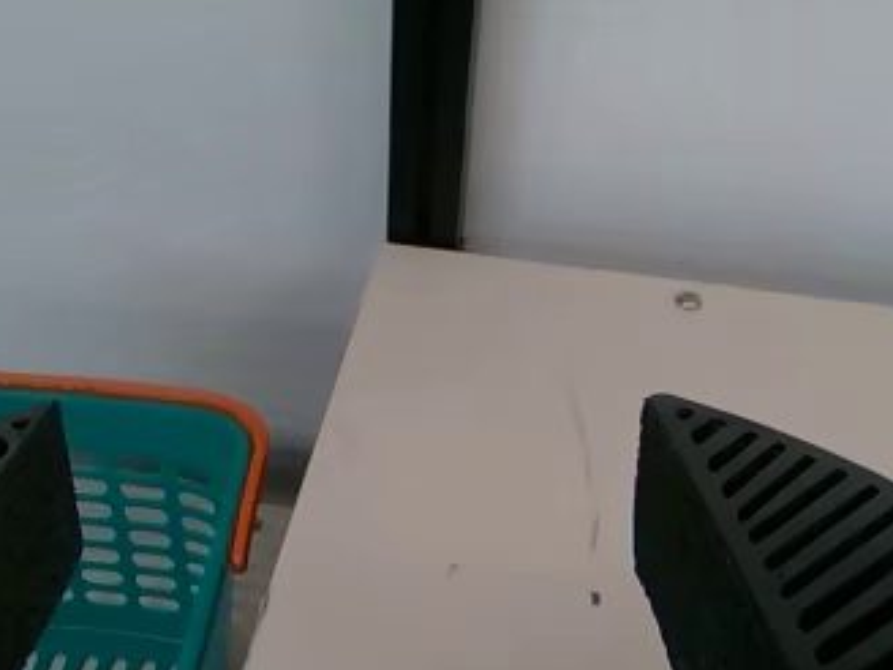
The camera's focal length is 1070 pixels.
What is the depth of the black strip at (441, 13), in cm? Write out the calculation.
True size ≈ 3.9 cm
Opposite edges: (392, 12), (473, 15)
Apparent size = √((473 - 392)² + (15 - 12)²) = 81 px
Depth = focal length × true size / apparent size = 1070 × 3.9 / 81 = 51.5 cm
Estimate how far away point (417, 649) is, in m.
0.397
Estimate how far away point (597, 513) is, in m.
0.448
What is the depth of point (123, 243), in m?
0.684
